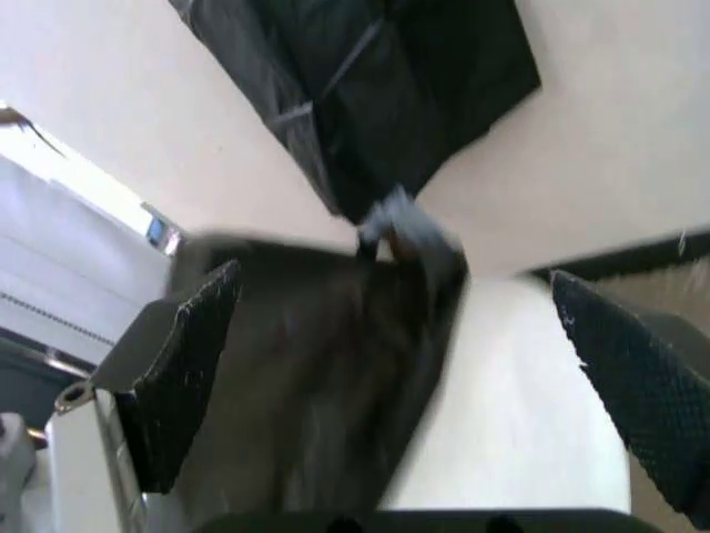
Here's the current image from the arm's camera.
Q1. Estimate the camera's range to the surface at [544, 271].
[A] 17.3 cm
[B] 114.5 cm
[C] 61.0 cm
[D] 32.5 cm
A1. [C] 61.0 cm

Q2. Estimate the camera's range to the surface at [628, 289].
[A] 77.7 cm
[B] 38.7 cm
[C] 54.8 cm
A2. [C] 54.8 cm

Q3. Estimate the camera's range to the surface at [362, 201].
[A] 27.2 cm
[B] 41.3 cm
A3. [B] 41.3 cm

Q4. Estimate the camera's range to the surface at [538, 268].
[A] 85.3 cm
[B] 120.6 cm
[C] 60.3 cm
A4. [C] 60.3 cm

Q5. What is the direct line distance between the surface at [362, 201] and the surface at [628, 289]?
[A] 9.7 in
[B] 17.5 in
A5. [B] 17.5 in

